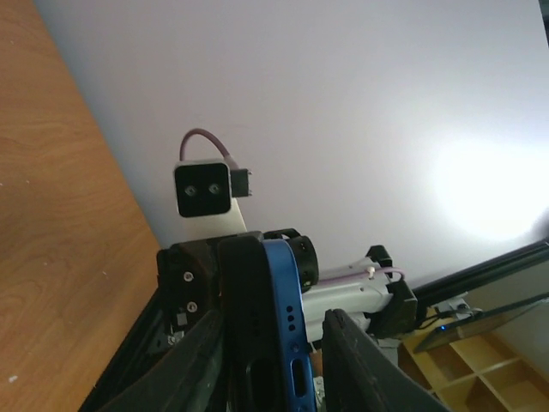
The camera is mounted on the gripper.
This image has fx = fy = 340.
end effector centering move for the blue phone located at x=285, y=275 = right: 0.2 cm; up: 1.8 cm
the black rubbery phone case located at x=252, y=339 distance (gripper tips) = 1.4 cm
